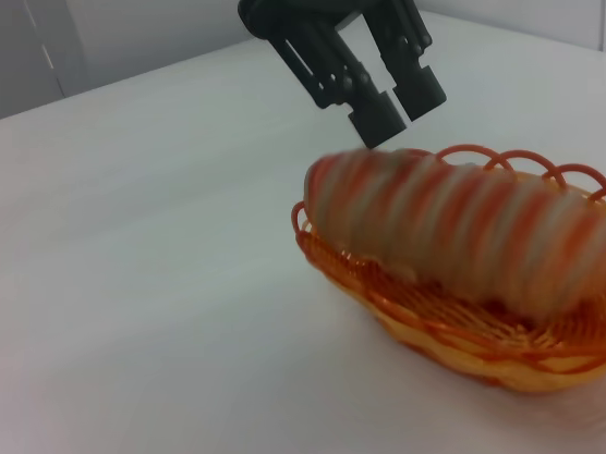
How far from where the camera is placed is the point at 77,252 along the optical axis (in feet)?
1.591

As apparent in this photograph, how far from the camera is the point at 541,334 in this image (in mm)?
290

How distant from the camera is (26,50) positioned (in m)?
1.052

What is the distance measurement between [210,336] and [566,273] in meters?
0.189

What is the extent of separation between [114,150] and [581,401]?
0.502 metres

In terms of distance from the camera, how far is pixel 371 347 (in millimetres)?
331

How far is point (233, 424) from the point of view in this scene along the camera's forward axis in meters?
0.306

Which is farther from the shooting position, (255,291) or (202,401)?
(255,291)

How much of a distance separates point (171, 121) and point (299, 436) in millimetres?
472

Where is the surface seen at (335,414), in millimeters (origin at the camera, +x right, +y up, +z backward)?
(15, -85, -298)

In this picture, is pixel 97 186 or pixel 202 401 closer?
pixel 202 401

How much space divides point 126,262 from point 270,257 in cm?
10.5

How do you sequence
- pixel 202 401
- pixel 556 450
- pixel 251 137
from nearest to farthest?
pixel 556 450 < pixel 202 401 < pixel 251 137

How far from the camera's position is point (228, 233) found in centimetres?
46.4

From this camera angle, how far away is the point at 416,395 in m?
0.298

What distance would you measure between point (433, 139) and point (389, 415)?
28.8 cm

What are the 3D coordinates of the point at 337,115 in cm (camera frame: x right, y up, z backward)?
(3.2, 10.4, -61.5)

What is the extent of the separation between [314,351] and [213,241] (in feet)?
0.489

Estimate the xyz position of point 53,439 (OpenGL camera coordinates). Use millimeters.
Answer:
(-120, -103, -322)

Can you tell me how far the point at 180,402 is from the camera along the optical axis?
326 millimetres

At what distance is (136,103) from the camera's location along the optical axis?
77.4cm

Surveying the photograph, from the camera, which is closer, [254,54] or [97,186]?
[97,186]

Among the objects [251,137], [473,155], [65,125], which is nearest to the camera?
[473,155]
